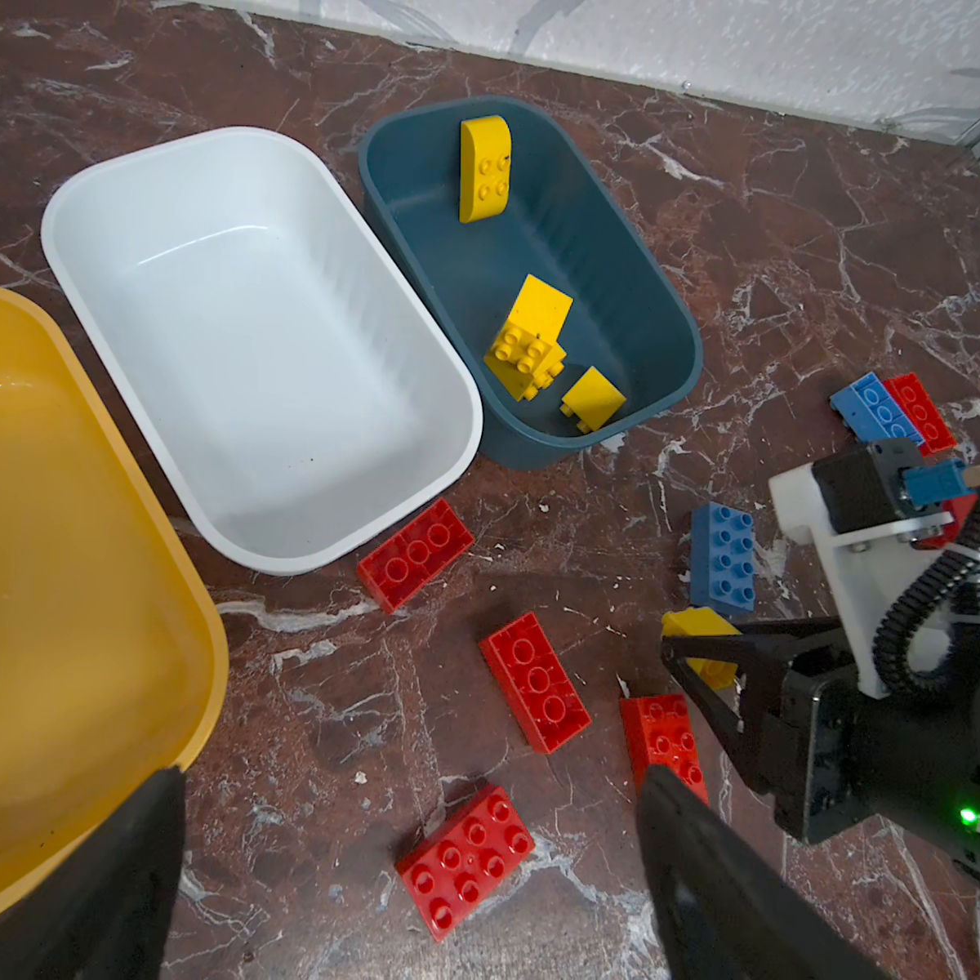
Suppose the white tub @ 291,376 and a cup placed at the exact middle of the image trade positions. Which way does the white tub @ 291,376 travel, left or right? right
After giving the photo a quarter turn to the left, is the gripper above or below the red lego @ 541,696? below
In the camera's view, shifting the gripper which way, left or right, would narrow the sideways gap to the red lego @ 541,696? right
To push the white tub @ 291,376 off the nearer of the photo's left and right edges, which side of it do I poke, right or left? right
